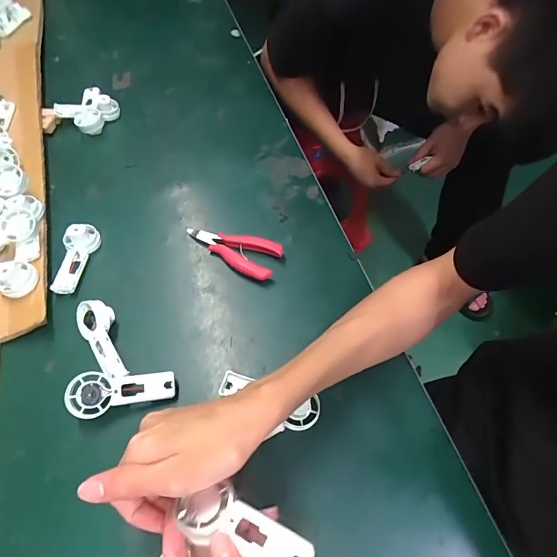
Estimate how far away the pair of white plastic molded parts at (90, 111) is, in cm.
60.0
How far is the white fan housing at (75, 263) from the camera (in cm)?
45.2
